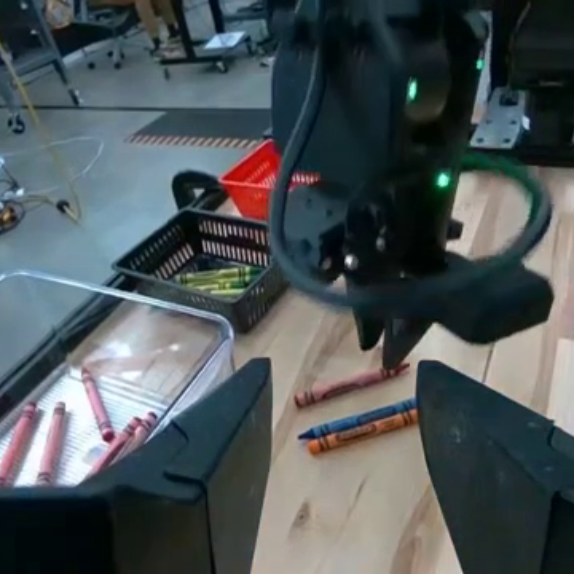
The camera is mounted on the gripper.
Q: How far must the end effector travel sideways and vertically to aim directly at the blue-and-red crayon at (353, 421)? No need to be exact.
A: Shift it 1in to the right and 6in down.
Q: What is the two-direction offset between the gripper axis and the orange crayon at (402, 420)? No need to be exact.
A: The gripper should go 2in to the right and 6in down.
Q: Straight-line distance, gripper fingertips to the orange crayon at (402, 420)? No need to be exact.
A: It measures 10in.
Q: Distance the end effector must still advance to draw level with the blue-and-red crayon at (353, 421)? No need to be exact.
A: Roughly 8in.
